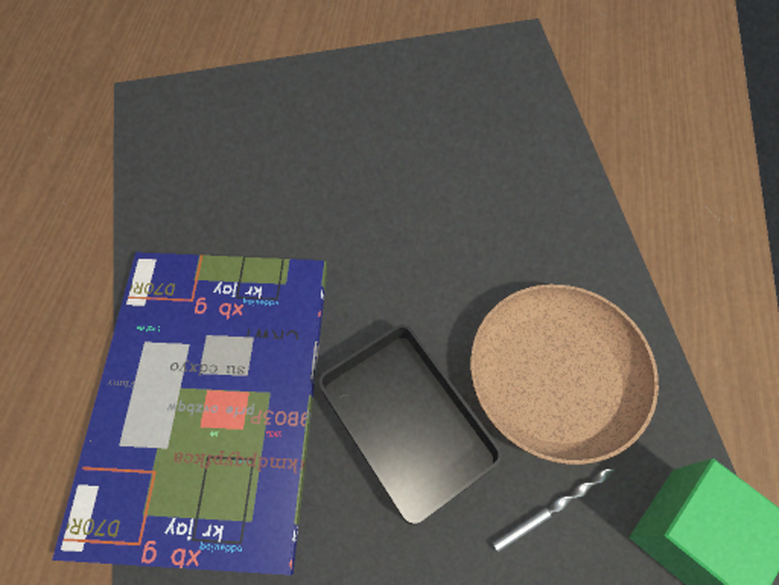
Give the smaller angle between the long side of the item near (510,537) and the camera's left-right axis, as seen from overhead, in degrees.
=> 30
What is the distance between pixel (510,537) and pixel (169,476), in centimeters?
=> 18
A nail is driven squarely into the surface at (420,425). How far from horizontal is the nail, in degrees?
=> 90
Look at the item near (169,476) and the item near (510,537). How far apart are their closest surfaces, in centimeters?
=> 10
